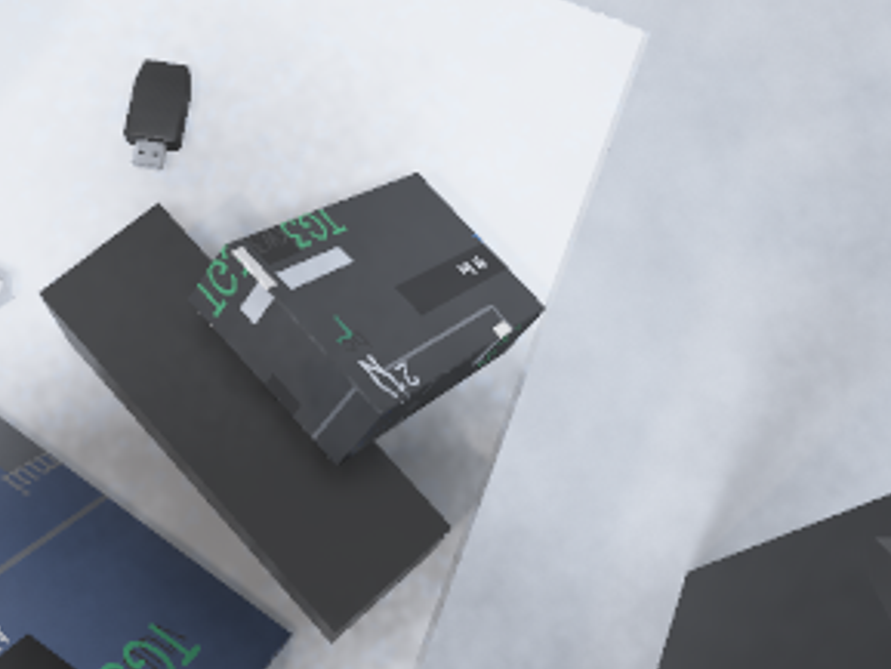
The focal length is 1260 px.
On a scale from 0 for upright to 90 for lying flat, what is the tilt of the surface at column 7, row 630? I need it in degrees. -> 39
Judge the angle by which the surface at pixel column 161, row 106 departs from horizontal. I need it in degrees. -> 0
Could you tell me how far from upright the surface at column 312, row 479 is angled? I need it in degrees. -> 90
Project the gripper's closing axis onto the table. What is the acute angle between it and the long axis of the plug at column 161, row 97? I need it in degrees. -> 83
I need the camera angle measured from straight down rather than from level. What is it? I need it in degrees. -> 18
